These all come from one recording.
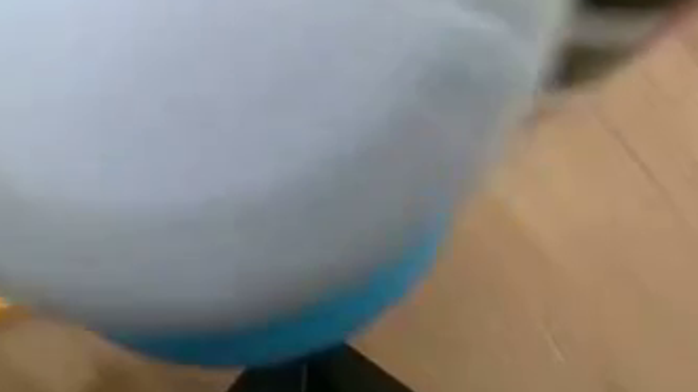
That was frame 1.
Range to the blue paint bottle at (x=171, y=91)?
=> Relative to the camera, the blue paint bottle at (x=171, y=91) sits at a depth of 5.7 centimetres.
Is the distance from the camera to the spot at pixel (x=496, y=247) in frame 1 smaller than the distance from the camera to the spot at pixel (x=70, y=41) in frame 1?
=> no
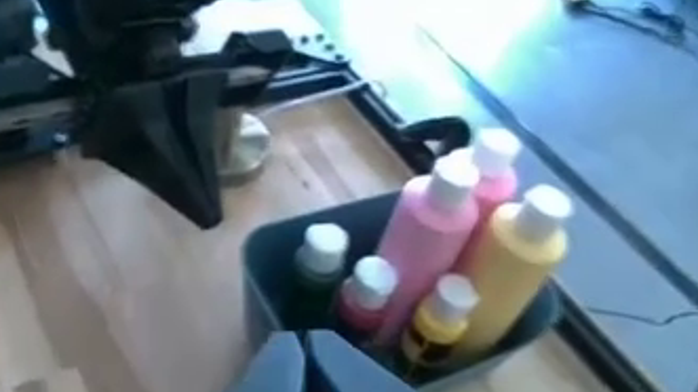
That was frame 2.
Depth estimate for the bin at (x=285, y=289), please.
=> The estimated depth of the bin at (x=285, y=289) from the camera is 47.7 centimetres.
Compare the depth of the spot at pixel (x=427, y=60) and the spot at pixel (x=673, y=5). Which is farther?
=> Comparing the spot at pixel (x=673, y=5) and the spot at pixel (x=427, y=60), the more distant object is the spot at pixel (x=673, y=5).
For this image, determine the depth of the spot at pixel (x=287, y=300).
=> The camera is separated from the spot at pixel (x=287, y=300) by 47.8 centimetres.
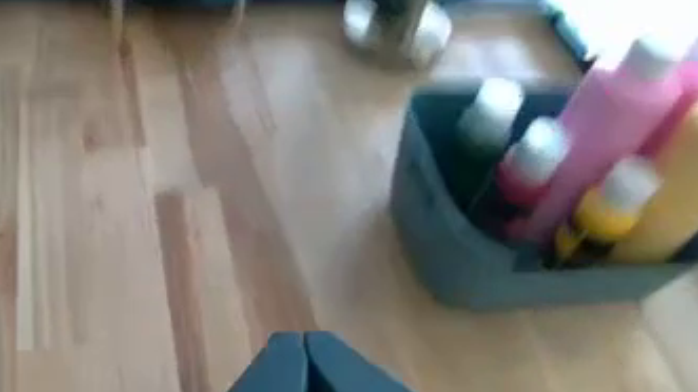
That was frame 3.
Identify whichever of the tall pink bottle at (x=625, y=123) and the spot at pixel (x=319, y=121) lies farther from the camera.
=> From the camera's viewpoint, the farther of the tall pink bottle at (x=625, y=123) and the spot at pixel (x=319, y=121) is the spot at pixel (x=319, y=121).
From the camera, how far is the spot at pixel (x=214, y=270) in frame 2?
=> The depth of the spot at pixel (x=214, y=270) in frame 2 is 53.6 centimetres.
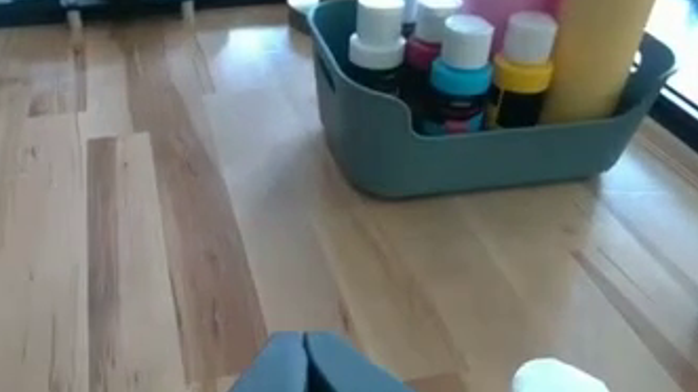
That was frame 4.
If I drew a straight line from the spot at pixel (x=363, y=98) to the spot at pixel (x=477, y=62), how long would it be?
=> In the real scene, the spot at pixel (x=363, y=98) and the spot at pixel (x=477, y=62) are separated by 7.0 centimetres, point to point.
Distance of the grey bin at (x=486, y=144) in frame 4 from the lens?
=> Relative to the camera, the grey bin at (x=486, y=144) in frame 4 sits at a depth of 41.0 centimetres.
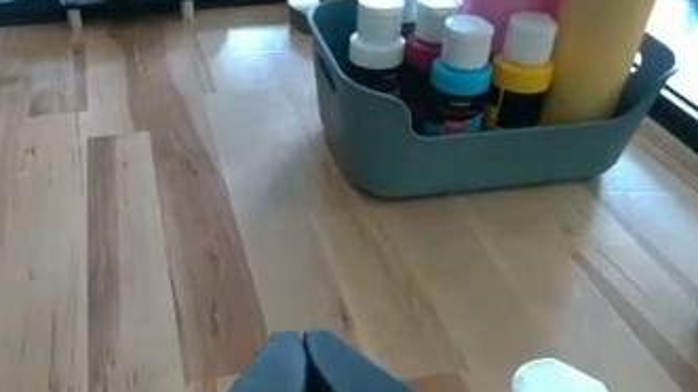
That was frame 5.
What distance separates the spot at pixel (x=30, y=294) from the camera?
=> Relative to the camera, the spot at pixel (x=30, y=294) sits at a depth of 34.1 centimetres.
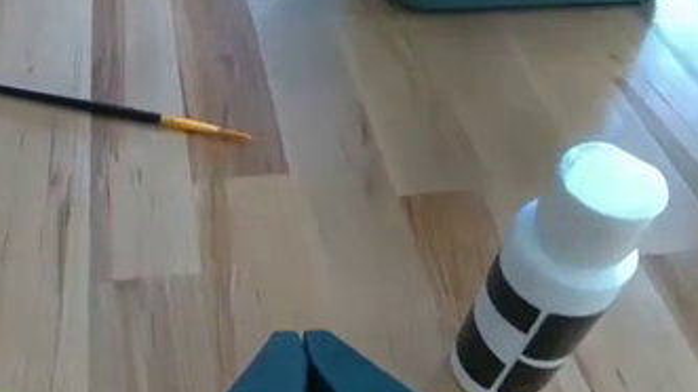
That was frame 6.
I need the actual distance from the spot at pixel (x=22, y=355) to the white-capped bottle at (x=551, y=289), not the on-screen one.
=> Going straight from the spot at pixel (x=22, y=355) to the white-capped bottle at (x=551, y=289) covers 17.7 centimetres.
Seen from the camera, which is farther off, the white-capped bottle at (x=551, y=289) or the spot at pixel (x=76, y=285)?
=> Of the white-capped bottle at (x=551, y=289) and the spot at pixel (x=76, y=285), the one sitting further away is the spot at pixel (x=76, y=285).
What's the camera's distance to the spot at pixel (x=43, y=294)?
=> The distance between the lens and the spot at pixel (x=43, y=294) is 24.6 centimetres.
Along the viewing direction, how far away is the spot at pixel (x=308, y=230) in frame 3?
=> The spot at pixel (x=308, y=230) in frame 3 lies at roughly 46.5 centimetres from the camera.
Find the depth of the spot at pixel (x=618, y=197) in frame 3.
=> The spot at pixel (x=618, y=197) in frame 3 has a depth from the camera of 42.2 centimetres.
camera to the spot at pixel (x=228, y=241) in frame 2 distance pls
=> The spot at pixel (x=228, y=241) in frame 2 appears at a camera distance of 56.2 centimetres.
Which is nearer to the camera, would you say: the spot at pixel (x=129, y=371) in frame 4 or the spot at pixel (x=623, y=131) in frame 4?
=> Of the spot at pixel (x=129, y=371) in frame 4 and the spot at pixel (x=623, y=131) in frame 4, the camera is closer to the spot at pixel (x=129, y=371) in frame 4.
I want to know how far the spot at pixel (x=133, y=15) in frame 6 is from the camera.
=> The photo places the spot at pixel (x=133, y=15) in frame 6 at a depth of 37.3 centimetres.
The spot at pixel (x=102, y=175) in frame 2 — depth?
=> The scene depth at the spot at pixel (x=102, y=175) in frame 2 is 57.8 centimetres.
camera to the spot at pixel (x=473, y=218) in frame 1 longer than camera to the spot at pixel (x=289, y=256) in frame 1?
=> yes
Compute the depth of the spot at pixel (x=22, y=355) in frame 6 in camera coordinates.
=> The distance between the lens and the spot at pixel (x=22, y=355) in frame 6 is 22.8 centimetres.
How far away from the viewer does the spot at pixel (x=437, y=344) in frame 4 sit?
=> The scene depth at the spot at pixel (x=437, y=344) in frame 4 is 34.1 centimetres.
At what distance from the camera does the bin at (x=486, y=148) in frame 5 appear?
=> The photo places the bin at (x=486, y=148) in frame 5 at a depth of 41.3 centimetres.
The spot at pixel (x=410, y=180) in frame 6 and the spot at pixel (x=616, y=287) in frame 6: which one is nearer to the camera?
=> Of the spot at pixel (x=410, y=180) in frame 6 and the spot at pixel (x=616, y=287) in frame 6, nearest the camera position is the spot at pixel (x=616, y=287) in frame 6.
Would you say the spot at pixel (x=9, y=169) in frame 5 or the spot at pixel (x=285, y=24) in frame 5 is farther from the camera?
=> Of the spot at pixel (x=9, y=169) in frame 5 and the spot at pixel (x=285, y=24) in frame 5, the more remote from the camera is the spot at pixel (x=285, y=24) in frame 5.
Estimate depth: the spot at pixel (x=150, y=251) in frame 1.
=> The spot at pixel (x=150, y=251) in frame 1 has a depth from the camera of 5.8 centimetres.
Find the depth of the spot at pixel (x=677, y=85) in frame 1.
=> The spot at pixel (x=677, y=85) in frame 1 lies at roughly 13.1 centimetres from the camera.
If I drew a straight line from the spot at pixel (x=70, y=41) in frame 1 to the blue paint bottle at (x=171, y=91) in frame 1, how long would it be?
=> The actual distance between the spot at pixel (x=70, y=41) in frame 1 and the blue paint bottle at (x=171, y=91) in frame 1 is close to 1.0 centimetres.
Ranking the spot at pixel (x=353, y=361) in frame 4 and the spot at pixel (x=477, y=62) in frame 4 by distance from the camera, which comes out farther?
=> Between the spot at pixel (x=353, y=361) in frame 4 and the spot at pixel (x=477, y=62) in frame 4, the one lying at greater depth is the spot at pixel (x=477, y=62) in frame 4.
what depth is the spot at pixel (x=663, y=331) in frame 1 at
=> From the lens, the spot at pixel (x=663, y=331) in frame 1 is about 12.4 centimetres away.
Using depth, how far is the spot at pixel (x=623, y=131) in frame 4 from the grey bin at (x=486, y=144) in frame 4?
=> Straight-line distance, the spot at pixel (x=623, y=131) in frame 4 to the grey bin at (x=486, y=144) in frame 4: 8.7 centimetres.
